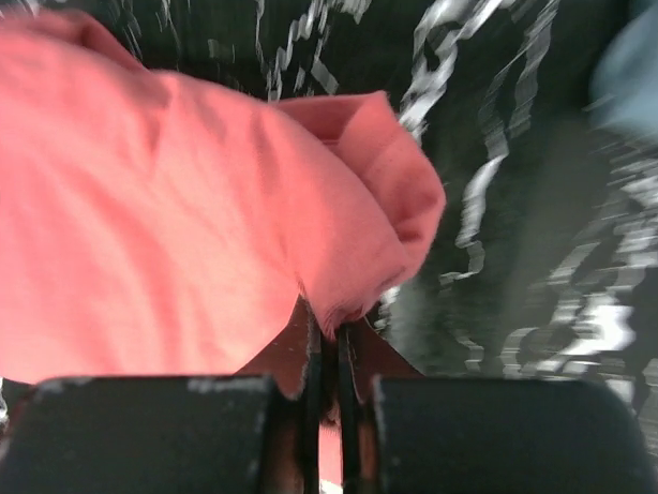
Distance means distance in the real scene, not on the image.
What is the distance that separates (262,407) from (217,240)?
6.04 inches

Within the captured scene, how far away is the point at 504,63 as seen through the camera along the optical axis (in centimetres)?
19.9

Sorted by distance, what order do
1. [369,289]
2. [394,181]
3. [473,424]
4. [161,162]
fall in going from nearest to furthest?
[473,424] < [369,289] < [394,181] < [161,162]

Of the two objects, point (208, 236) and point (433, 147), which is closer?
point (208, 236)

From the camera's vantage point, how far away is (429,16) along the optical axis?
0.639ft

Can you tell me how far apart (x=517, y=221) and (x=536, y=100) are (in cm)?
6.2

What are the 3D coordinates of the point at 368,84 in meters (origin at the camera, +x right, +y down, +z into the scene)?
(0.020, -0.081, 0.208)

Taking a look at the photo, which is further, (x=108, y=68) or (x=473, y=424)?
(x=108, y=68)

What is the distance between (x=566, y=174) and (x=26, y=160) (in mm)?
271

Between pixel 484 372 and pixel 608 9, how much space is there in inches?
8.03

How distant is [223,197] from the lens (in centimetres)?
16.8

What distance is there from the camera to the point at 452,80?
0.669 feet

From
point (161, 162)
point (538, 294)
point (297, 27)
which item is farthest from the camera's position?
point (538, 294)

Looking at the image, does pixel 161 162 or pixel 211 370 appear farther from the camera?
pixel 211 370

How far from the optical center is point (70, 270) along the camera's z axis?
22.4cm

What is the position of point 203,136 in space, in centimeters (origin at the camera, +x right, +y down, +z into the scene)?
(-5.0, -4.4, 16.8)

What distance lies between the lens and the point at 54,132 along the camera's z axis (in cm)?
19.2

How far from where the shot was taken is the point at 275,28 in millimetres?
204

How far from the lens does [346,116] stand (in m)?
0.165

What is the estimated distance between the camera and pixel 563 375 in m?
0.257

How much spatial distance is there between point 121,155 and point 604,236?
0.812 ft

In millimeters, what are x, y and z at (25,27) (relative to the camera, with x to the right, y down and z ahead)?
(-139, -100, 192)

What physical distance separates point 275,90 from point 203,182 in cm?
7.3
